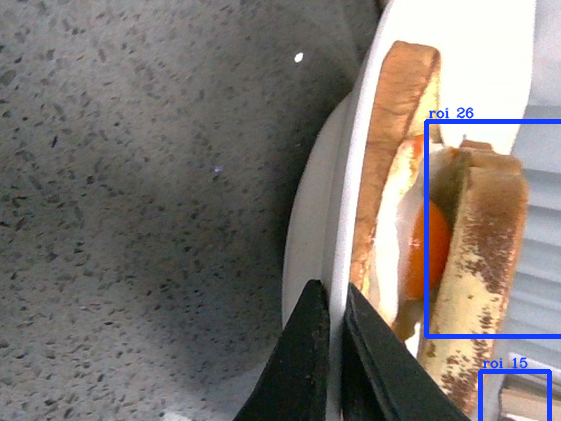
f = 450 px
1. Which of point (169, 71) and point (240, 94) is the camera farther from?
Point (240, 94)
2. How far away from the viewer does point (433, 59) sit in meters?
0.140 meters
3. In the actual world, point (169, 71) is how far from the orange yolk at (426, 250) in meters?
0.100 meters
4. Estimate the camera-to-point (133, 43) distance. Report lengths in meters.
0.114 meters
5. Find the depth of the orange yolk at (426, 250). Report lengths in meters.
0.152 meters
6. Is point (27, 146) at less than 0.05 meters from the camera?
No
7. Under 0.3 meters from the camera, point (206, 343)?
Yes
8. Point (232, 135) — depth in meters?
0.149 meters
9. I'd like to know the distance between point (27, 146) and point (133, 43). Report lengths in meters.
0.037 meters
